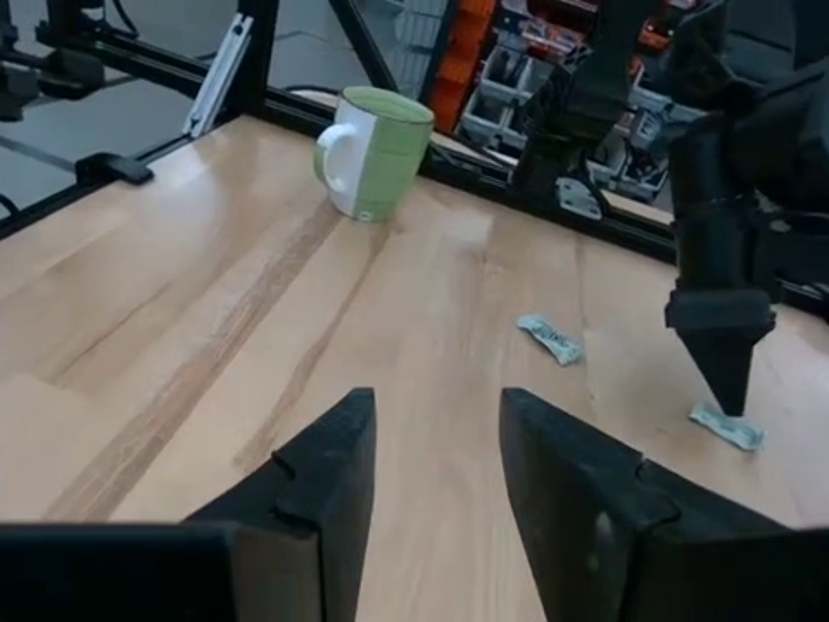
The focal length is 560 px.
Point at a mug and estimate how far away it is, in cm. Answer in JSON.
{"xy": [382, 154], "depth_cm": 47.8}
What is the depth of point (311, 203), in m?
0.533
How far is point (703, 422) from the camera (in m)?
0.411
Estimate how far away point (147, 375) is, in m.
0.313
